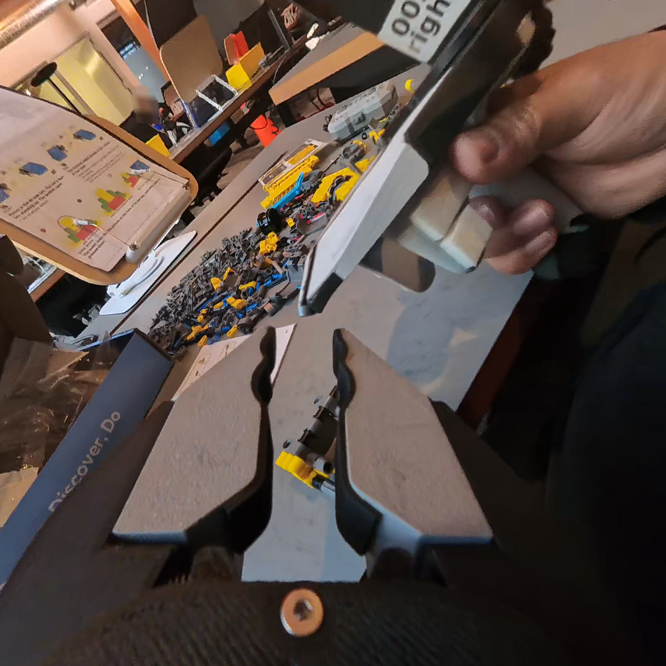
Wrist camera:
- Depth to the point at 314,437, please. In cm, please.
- 19.6cm
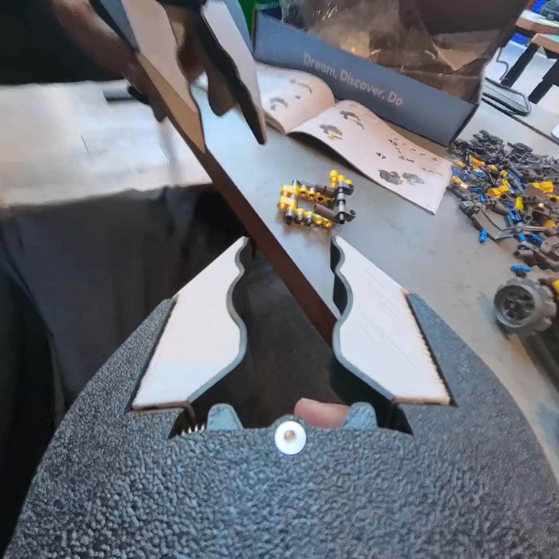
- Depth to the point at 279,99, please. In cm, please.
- 30.5cm
